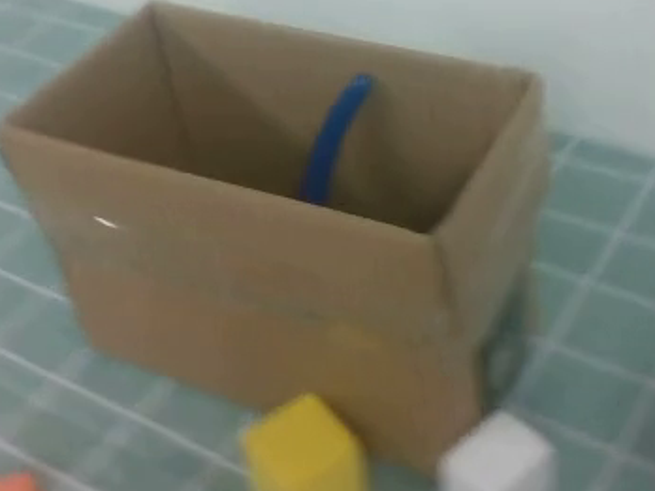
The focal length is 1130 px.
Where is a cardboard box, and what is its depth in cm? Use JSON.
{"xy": [383, 322], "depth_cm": 45.1}
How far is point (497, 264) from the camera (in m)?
0.480
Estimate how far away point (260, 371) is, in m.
0.524
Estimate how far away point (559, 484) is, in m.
0.518
